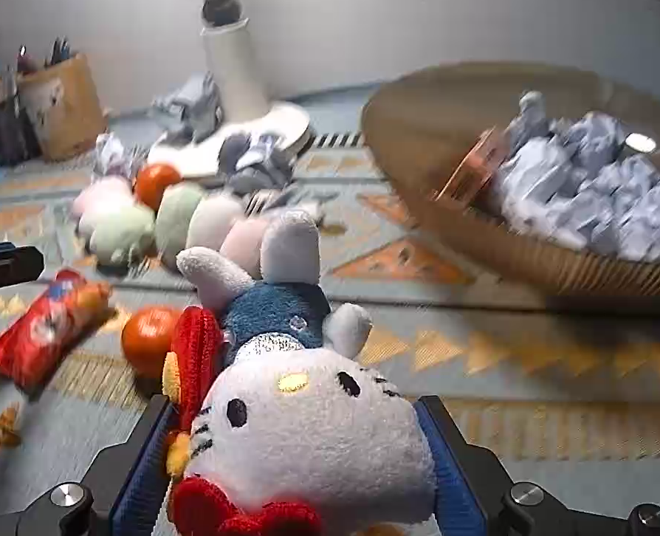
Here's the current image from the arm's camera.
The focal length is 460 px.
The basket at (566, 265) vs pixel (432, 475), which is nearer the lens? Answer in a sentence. It looks like pixel (432, 475) is nearer.
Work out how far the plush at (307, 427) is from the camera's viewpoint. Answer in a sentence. I'd say 3 inches.
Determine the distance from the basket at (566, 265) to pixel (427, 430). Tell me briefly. Roughly 4 inches.
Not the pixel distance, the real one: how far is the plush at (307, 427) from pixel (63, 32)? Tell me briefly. Somewhere around 24 inches.
